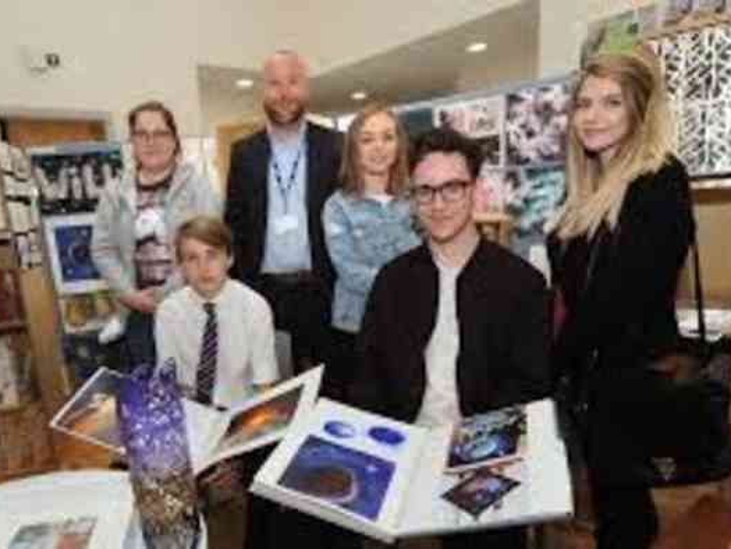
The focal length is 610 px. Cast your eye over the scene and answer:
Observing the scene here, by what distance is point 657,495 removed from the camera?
2405 mm

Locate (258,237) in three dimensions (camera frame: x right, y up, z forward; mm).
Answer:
(-384, 132, 2151)

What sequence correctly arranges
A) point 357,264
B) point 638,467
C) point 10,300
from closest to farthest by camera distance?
point 638,467 < point 357,264 < point 10,300

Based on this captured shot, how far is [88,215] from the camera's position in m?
2.87

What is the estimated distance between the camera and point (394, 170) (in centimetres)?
191

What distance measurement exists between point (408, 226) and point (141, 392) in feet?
4.05

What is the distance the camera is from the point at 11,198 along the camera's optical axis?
105 inches

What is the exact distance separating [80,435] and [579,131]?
1234 mm

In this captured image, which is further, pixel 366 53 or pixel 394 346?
pixel 366 53

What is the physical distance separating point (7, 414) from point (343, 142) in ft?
6.90

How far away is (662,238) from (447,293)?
430 millimetres

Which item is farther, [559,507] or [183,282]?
[183,282]

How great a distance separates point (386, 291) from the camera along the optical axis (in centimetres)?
139

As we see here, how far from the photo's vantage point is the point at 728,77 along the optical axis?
5.77 feet

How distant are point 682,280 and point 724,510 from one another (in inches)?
33.3

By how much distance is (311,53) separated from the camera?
19.1 ft

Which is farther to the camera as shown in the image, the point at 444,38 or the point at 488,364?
the point at 444,38

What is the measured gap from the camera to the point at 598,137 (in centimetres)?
138

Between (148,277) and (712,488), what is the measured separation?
7.03 feet

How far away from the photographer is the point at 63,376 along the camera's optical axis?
2.98 meters

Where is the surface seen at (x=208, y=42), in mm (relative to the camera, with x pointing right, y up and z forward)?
(-1327, 1954, 5029)

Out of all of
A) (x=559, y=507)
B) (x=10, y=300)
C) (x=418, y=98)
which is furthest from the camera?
(x=418, y=98)

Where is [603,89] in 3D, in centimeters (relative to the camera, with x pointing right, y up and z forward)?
(50, 39, 135)
